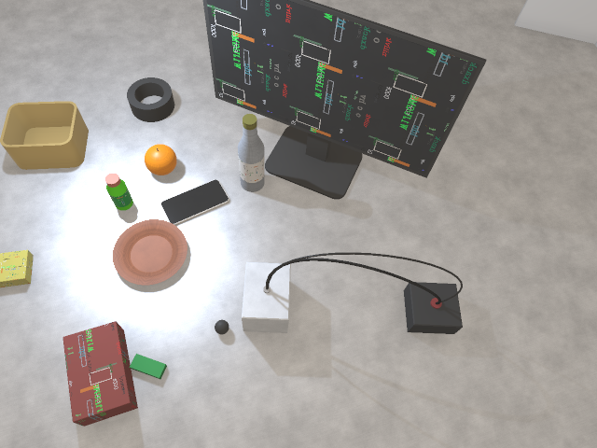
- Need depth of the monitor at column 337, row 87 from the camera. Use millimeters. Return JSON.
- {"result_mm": 984}
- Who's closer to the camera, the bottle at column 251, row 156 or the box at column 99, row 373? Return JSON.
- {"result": "box"}
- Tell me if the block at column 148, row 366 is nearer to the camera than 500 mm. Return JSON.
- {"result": false}
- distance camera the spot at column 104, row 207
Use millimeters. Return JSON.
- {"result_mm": 1130}
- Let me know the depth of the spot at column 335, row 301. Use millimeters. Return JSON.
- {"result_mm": 1047}
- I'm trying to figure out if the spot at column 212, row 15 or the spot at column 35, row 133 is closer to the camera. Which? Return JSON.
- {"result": "spot at column 212, row 15"}
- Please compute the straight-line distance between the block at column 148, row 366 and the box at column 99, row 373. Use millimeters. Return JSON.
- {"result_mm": 94}
